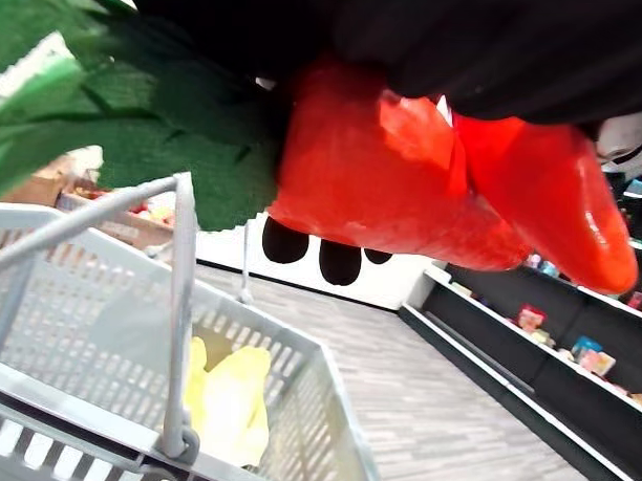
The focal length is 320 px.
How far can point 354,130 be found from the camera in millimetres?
70

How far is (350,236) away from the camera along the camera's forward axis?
3.34 inches

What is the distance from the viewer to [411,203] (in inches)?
3.12

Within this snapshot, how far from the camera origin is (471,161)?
3.48 inches

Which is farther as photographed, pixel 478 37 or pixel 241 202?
pixel 241 202

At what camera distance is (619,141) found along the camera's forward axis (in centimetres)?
8.4

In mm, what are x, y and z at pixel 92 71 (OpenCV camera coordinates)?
(-38, -28, 55)

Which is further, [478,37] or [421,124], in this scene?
[421,124]

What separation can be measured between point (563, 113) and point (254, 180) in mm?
61

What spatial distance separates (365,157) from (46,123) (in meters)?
0.057

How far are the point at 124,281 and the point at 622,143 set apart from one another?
0.383 metres

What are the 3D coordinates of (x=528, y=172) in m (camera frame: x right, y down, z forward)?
(0.050, -0.017, 0.078)

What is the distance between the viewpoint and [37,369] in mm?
310

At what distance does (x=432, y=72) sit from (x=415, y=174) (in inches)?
0.99

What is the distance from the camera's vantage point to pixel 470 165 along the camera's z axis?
3.50 inches

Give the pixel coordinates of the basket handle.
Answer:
(177, 307)

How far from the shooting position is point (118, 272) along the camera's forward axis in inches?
13.03

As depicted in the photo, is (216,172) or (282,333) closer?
(216,172)
